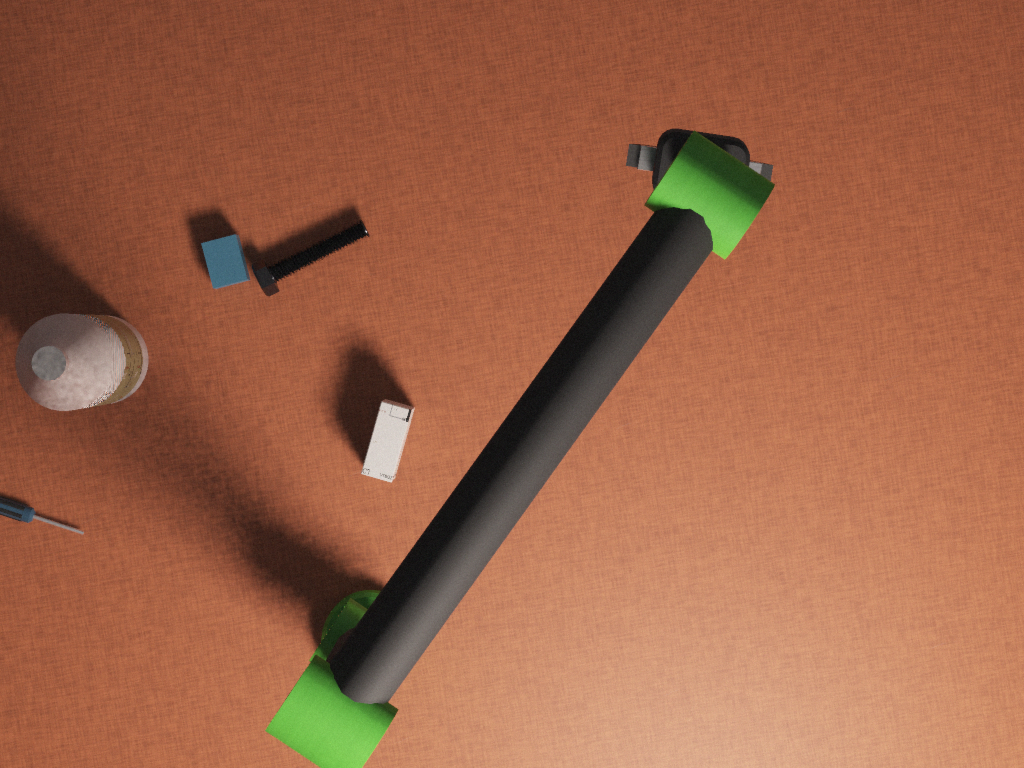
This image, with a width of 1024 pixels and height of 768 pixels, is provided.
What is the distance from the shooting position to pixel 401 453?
102.53 inches

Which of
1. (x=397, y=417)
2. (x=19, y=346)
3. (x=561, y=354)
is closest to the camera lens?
(x=561, y=354)

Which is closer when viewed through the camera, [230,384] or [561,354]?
[561,354]

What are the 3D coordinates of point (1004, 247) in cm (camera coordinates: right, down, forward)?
(48.7, -13.5, 261.6)

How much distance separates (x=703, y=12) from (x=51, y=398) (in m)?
0.75

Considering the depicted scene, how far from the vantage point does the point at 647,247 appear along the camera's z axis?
2.07 m

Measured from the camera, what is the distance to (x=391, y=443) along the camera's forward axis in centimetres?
253.8

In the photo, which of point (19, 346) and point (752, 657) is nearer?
point (19, 346)

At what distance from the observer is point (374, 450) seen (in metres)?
2.54

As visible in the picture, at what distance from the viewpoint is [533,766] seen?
2.63m

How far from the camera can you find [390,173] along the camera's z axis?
261.5cm

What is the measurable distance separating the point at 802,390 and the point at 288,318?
1.685 feet

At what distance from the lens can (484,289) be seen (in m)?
2.62

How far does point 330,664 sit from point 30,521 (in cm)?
65.9

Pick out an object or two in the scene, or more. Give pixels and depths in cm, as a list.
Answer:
- box (387, 440): 253.8 cm
- bottle (81, 361): 234.6 cm

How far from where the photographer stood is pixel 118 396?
8.304 feet

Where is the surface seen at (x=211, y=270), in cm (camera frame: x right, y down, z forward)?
(-29.4, -11.1, 258.7)

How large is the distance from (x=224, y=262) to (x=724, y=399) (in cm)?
51.0
